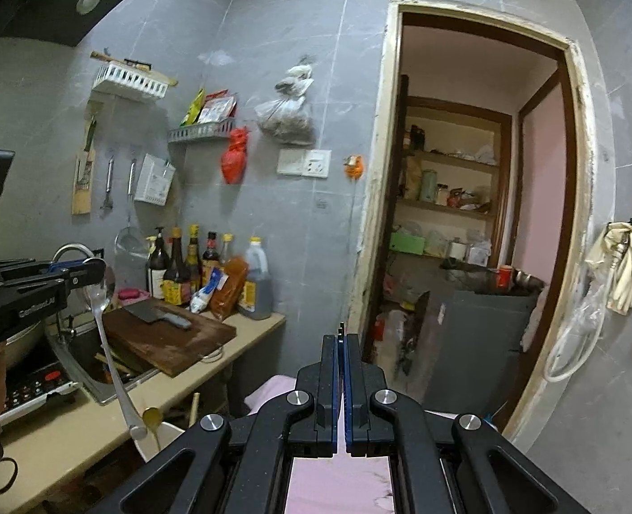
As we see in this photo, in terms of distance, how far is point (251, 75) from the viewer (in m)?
0.85

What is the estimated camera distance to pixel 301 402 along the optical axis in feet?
0.24

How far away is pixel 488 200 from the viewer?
1.75 metres

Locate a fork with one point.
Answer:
(342, 328)

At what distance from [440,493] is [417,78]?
2.31 meters

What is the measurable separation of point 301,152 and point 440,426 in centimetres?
84.6

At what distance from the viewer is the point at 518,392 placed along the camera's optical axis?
0.74m

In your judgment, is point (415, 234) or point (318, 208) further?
point (415, 234)

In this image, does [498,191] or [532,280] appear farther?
[498,191]

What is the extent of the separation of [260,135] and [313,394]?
0.93 metres

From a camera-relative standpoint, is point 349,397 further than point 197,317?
No

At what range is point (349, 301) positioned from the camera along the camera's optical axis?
0.84 metres

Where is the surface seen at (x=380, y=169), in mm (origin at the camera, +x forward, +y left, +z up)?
(768, -188, 260)

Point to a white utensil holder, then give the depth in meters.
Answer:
(165,436), 0.237 meters

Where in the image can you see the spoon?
[108, 351]

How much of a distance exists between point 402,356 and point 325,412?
183.3 centimetres

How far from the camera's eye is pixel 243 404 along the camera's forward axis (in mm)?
1009

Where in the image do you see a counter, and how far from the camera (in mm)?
(229, 356), 614 mm

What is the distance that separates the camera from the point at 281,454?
0.174 ft

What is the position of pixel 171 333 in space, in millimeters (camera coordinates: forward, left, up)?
(616, 372, -188)

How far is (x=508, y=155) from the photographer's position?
60.94 inches

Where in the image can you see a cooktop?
(33, 386)
